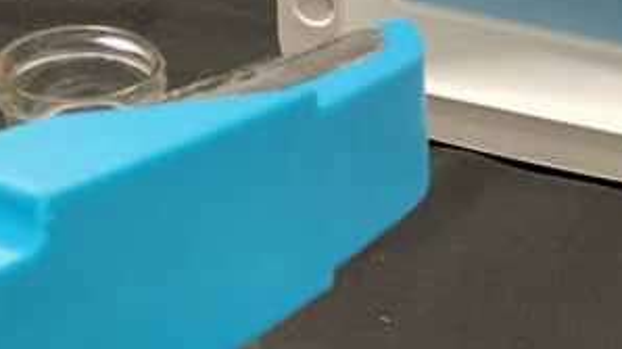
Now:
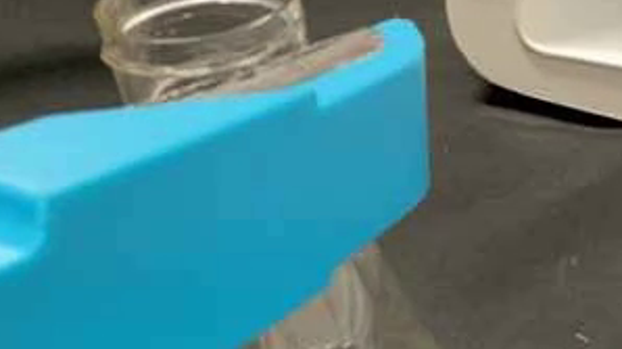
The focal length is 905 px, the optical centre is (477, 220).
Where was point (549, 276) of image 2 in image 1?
[360, 271]
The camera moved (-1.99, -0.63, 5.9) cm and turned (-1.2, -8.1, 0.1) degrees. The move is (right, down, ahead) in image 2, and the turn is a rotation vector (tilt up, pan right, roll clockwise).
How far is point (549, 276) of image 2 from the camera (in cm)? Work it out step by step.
Same point in image 1: (360, 271)
Lens distortion: small
Corrected for the turn = (360, 271) rotated by (1.2, 8.1, -0.1) degrees = (489, 252)
Disparity in x = 489 - 549 = -60 px
Pixels from centre = 489 - 477 = 12 px
Depth = (focal length · move right - pixels from centre · move ahead) / disparity = (905 · (-1.99) - 12 · 5.9) / (-60) = (-1800.95 - 70.8) / (-60) = -1871.75 / (-60) = 31.2 cm
